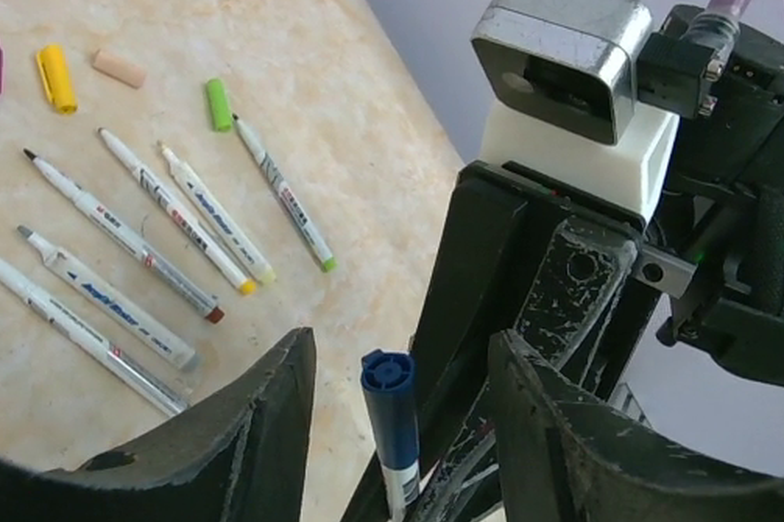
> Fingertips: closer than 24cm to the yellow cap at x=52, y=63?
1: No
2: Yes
1
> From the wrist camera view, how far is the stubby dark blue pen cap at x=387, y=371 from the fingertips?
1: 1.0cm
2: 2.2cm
2
